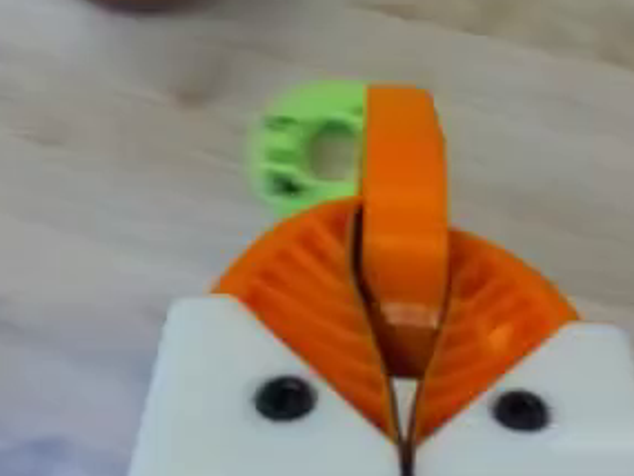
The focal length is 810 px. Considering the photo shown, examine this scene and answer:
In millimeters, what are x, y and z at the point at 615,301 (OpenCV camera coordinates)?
(153, 33, 408)

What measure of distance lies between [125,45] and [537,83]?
0.253 meters

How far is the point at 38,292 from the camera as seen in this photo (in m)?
0.473

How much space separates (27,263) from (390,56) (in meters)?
0.239

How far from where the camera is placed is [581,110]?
0.443 metres

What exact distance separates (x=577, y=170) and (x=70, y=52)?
317 millimetres

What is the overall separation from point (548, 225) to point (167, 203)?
0.701 feet

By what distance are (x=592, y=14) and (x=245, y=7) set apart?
21.1cm

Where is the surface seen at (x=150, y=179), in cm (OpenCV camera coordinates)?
(-9.6, -3.5, 48.0)

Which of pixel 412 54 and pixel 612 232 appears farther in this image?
pixel 412 54

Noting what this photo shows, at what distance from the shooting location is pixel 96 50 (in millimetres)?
513

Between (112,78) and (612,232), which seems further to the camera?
(112,78)

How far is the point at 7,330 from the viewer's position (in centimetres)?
47.0

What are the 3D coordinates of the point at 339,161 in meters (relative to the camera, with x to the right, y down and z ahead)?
(0.013, -0.044, 0.459)

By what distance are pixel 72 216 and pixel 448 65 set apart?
0.234 metres

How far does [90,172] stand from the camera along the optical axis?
0.489 metres

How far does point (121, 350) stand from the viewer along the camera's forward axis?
45.4 centimetres

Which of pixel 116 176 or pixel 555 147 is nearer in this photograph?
pixel 555 147

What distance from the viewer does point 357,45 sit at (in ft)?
1.579

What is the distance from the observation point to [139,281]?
1.520ft

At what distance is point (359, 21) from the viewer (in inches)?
19.15
